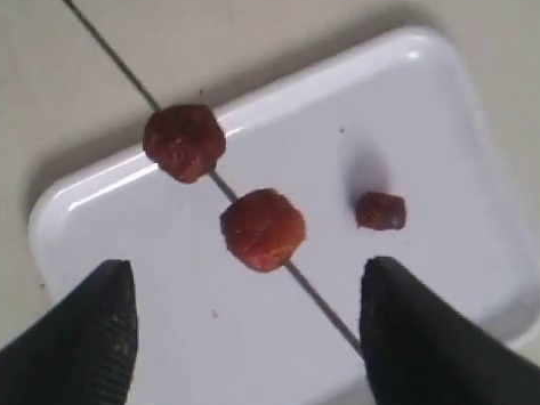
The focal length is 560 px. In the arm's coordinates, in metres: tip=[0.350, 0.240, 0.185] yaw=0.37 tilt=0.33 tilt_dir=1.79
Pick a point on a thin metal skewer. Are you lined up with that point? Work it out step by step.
Thin metal skewer: pixel (330, 316)
Spot straight below the gripper: (221, 192)
Error right in the picture ≈ 0.066 m
Error up in the picture ≈ -0.072 m
Picture right, in the arm's axes = (cos(yaw), sin(yaw)) = (cos(0.37), sin(0.37)) = (0.932, 0.362)
Picture up, in the arm's axes = (-sin(yaw), cos(yaw)) = (-0.362, 0.932)
Move = error right × picture right + error up × picture up = 0.066 × (0.932, 0.362) + (-0.072) × (-0.362, 0.932) = (0.088, -0.043) m
New position = tip + move = (0.350, 0.240) + (0.088, -0.043) = (0.438, 0.197) m
Length of the move = √(0.088² + (-0.043)²) = 0.098 m
Lined up (within 0.02 m)? 0.098 ≥ 0.02, so no
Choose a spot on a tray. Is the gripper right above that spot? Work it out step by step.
Tray: pixel (241, 362)
Spot straight below the gripper: (221, 192)
Error right in the picture ≈ 0.014 m
Error up in the picture ≈ -0.097 m
Picture right, in the arm's axes = (cos(yaw), sin(yaw)) = (cos(0.37), sin(0.37)) = (0.932, 0.362)
Picture up, in the arm's axes = (-sin(yaw), cos(yaw)) = (-0.362, 0.932)
Move = error right × picture right + error up × picture up = 0.014 × (0.932, 0.362) + (-0.097) × (-0.362, 0.932) = (0.048, -0.085) m
New position = tip + move = (0.350, 0.240) + (0.048, -0.085) = (0.398, 0.155) m
Length of the move = √(0.048² + (-0.085)²) = 0.098 m
Lined up (within 0.02 m)? 0.098 ≥ 0.02, so no
